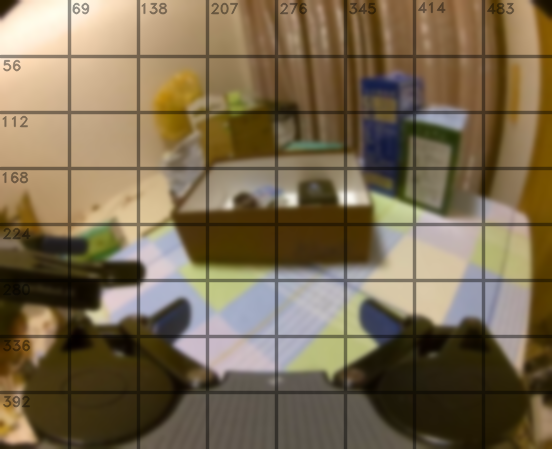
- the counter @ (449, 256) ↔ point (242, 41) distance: 214.6 cm
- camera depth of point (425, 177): 47.5 cm
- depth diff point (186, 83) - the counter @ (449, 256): 103.7 cm
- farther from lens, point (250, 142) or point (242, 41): point (242, 41)
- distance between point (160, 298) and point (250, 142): 120.3 cm
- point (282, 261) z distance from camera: 45.7 cm
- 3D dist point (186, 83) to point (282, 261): 159.0 cm
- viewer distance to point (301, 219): 39.2 cm
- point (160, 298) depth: 42.7 cm
